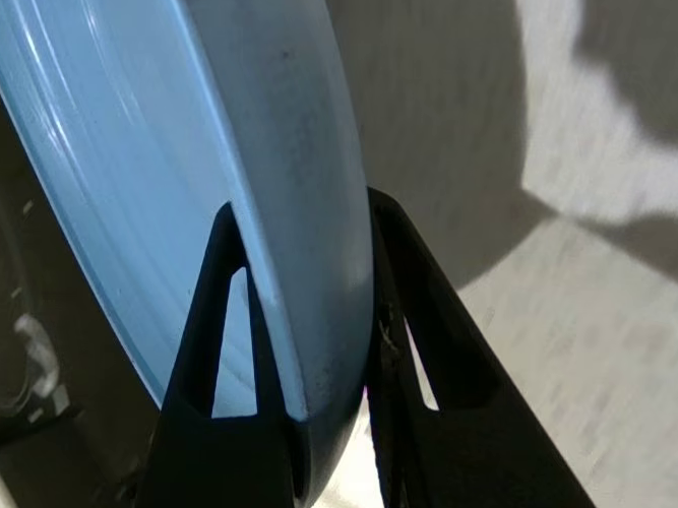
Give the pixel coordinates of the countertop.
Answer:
[618,353]

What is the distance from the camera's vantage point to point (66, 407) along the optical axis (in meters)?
0.325

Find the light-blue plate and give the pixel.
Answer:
[128,49]

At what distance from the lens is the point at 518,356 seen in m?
0.170

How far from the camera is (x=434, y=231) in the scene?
17.6 centimetres

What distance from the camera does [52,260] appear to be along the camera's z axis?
0.300 metres

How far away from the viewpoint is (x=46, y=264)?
12.01 inches
